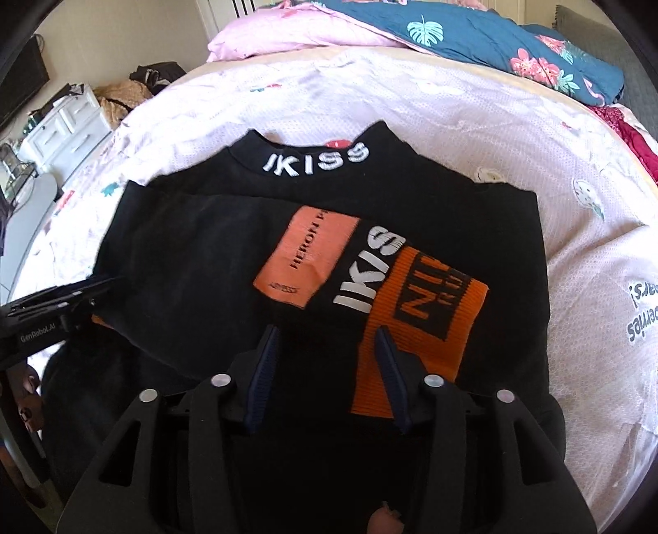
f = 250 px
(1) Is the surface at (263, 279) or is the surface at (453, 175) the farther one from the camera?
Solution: the surface at (453, 175)
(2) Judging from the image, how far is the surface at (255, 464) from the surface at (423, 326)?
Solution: approx. 0.106 meters
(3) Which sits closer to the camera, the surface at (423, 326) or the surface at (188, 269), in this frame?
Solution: the surface at (423, 326)
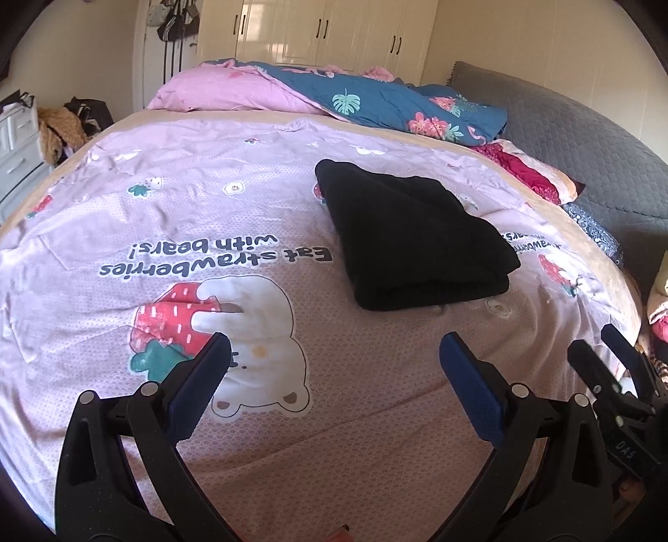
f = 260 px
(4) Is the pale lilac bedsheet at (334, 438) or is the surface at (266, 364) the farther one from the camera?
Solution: the surface at (266, 364)
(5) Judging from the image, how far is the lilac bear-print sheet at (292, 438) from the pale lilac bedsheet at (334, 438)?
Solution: approx. 0.027 meters
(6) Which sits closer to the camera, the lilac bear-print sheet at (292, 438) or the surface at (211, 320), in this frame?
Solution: the lilac bear-print sheet at (292, 438)
